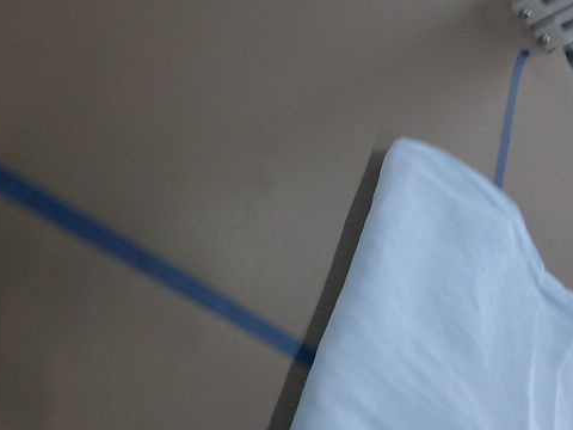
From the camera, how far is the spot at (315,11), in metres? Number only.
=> 0.309
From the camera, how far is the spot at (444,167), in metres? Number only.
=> 0.338
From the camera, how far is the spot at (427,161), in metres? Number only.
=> 0.328
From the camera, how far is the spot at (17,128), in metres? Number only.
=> 0.199
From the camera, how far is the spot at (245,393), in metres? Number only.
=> 0.226
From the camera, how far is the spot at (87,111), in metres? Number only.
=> 0.217
